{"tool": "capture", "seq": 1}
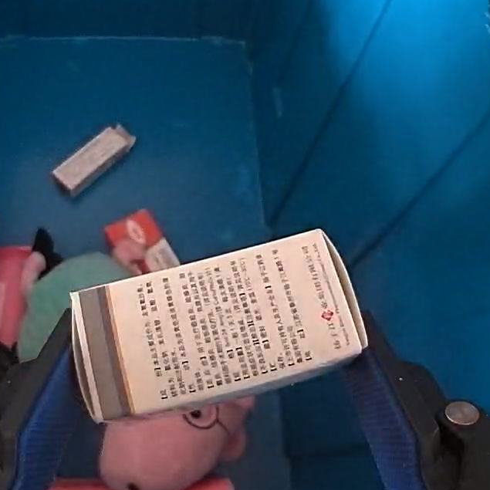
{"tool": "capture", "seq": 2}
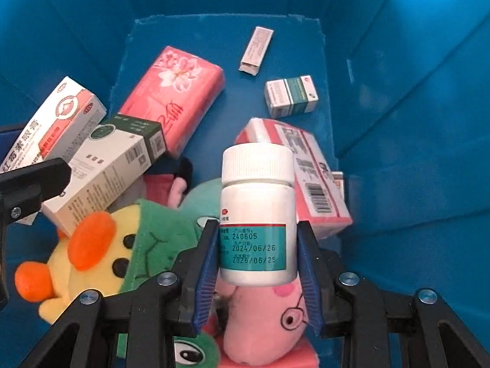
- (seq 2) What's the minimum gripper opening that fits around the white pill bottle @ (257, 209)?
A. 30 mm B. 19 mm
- A
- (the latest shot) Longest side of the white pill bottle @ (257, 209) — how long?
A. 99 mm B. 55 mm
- B
